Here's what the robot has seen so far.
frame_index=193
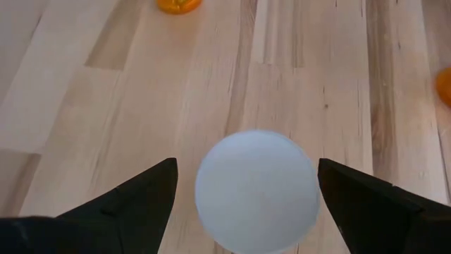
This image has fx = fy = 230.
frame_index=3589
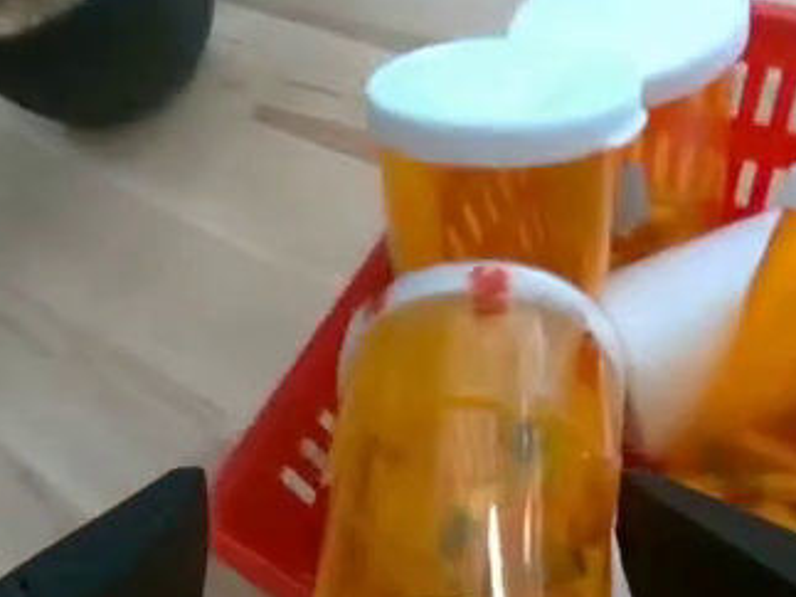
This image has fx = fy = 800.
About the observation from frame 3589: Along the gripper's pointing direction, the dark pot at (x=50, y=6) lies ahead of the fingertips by 0.164 metres.
